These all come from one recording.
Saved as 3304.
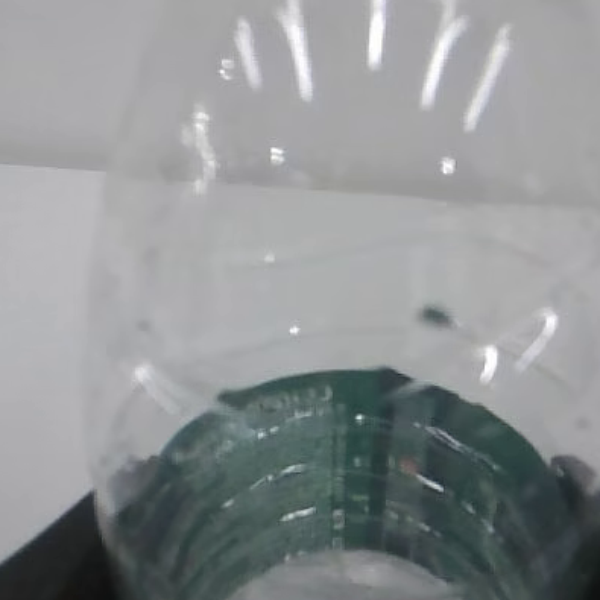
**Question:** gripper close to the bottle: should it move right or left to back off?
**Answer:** Left

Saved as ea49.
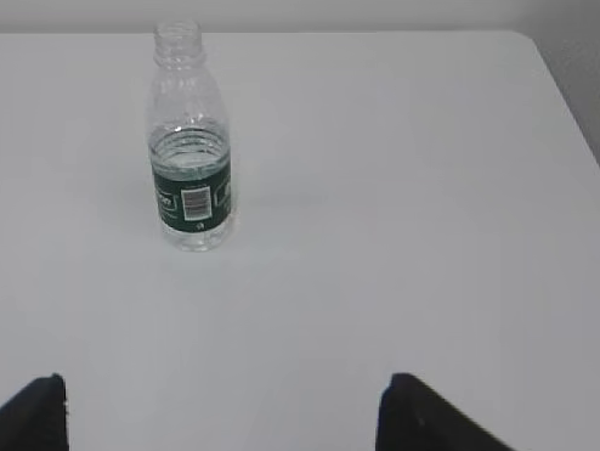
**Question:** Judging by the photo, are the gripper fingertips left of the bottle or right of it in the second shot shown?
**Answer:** Right

